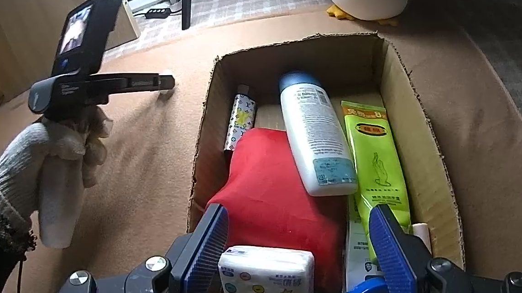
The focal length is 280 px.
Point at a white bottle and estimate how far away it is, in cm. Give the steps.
Position in the image: (317, 134)
Endpoints: (289, 144), (341, 126)
Size in the image = sqrt((341 - 289)**2 + (144 - 126)**2) = 55 px
Real size ~ 4.5 cm
Distance from the camera = focal length * real size / size in the image = 280 * 4.5 / 55 = 22.9 cm
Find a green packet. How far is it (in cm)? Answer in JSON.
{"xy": [376, 152], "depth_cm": 22.4}
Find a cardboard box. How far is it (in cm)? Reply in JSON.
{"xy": [414, 111], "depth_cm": 21.1}
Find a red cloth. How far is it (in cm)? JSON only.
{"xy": [274, 189], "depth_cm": 19.2}
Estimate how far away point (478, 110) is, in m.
0.266
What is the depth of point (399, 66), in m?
0.232
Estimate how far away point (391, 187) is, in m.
0.200
